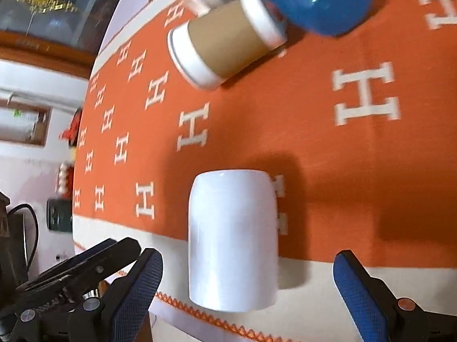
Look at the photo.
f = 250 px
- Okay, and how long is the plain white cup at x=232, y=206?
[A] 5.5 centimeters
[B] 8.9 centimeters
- B
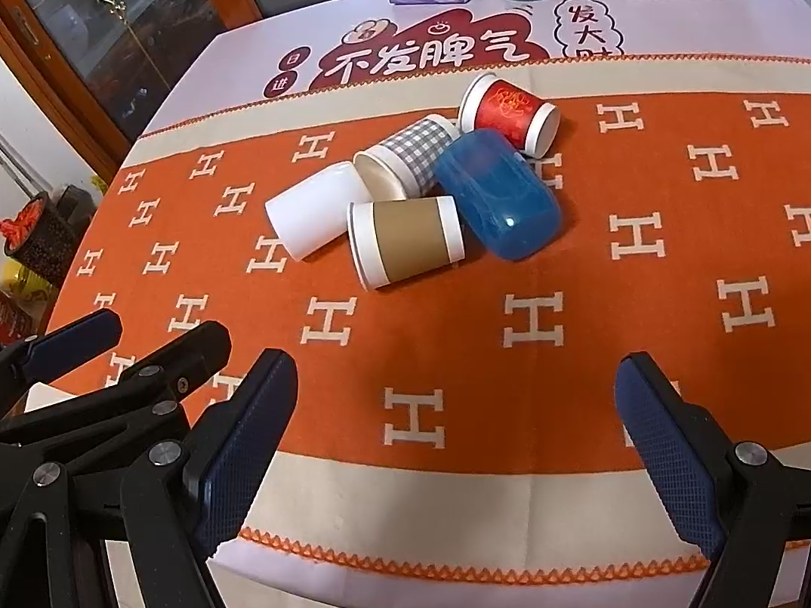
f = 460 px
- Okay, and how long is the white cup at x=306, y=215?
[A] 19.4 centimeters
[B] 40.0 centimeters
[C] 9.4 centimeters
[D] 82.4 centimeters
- C
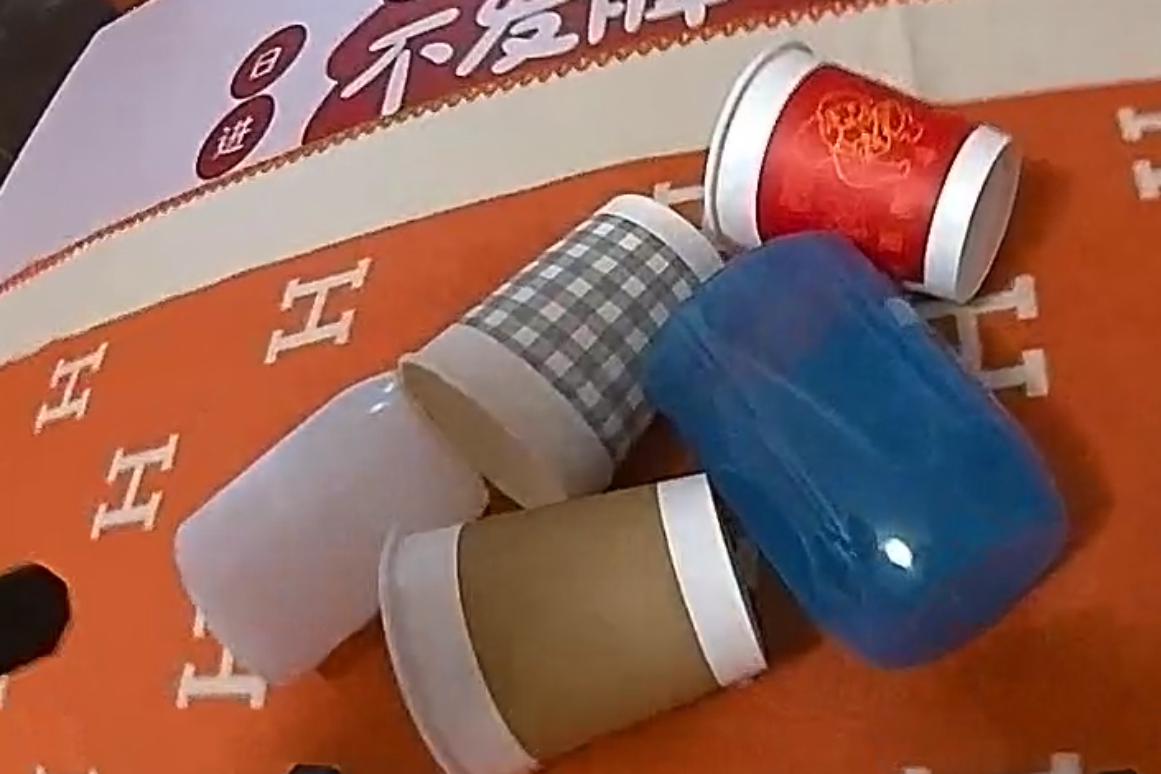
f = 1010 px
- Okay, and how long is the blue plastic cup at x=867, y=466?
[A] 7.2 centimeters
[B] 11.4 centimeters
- B
